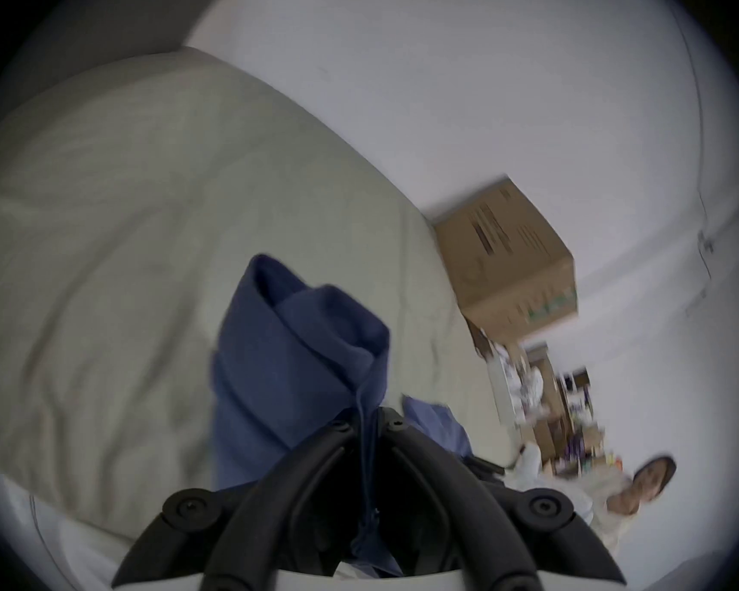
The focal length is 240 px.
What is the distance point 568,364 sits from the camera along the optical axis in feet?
7.293

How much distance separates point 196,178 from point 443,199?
114.7cm

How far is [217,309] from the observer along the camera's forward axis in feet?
0.804

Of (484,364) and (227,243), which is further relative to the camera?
(484,364)

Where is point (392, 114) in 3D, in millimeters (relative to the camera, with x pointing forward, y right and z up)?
(831, 95, 750)

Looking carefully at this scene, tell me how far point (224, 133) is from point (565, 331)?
3.029m

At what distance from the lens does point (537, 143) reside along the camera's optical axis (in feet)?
2.851

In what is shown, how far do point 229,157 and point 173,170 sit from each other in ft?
0.428

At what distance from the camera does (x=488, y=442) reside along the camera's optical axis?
58.9 cm

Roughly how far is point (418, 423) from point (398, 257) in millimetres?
456

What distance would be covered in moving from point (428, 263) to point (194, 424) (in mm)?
844

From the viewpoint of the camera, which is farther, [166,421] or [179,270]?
[179,270]

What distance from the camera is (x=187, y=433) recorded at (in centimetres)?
15.8

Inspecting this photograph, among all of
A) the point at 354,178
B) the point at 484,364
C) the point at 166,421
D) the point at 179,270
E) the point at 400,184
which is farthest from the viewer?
the point at 400,184

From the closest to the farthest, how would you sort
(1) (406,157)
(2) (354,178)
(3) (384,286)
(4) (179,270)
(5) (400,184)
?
(4) (179,270)
(3) (384,286)
(2) (354,178)
(1) (406,157)
(5) (400,184)

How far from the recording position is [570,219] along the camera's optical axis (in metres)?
1.208

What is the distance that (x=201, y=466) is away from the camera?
15.0 centimetres

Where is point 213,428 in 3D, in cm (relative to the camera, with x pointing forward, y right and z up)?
(17.7, -14.8, -12.3)

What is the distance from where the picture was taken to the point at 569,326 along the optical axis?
2021 mm

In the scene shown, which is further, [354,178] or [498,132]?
[498,132]

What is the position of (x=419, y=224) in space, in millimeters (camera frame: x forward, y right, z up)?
(1067, 225, 323)

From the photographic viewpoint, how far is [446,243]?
3.787ft

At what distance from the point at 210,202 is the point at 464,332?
2.728 ft
